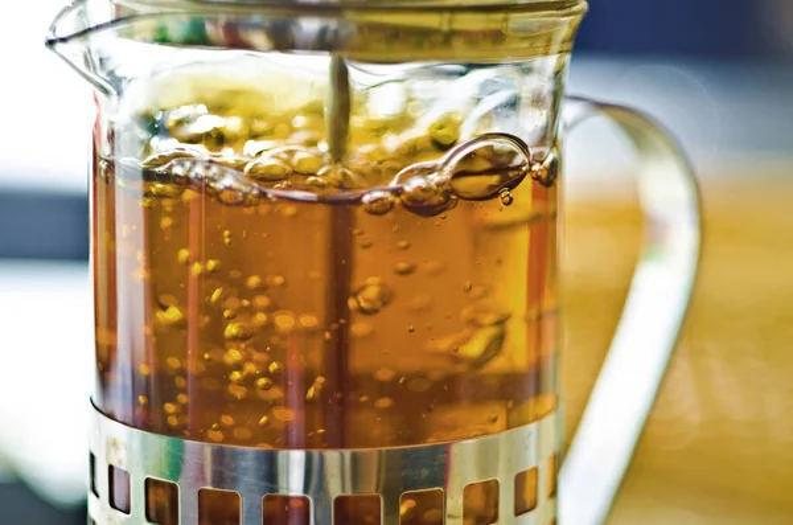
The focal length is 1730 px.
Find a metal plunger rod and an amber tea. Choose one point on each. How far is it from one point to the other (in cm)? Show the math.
Metal plunger rod: pixel (339, 261), depth ≈ 33.6 cm
Amber tea: pixel (324, 284), depth ≈ 33.6 cm
Gap in the image plane ≈ 0.5 cm
Depth gap = 33.6 − 33.6 = 0.0 cm
Straight-line distance = √(gap in the image plane² + depth gap²) = √(0.5² + 0.0²) = 0.5 cm
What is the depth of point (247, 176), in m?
0.336
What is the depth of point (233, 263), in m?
0.338
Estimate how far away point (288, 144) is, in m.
0.335
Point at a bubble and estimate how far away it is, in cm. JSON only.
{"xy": [488, 168], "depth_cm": 34.5}
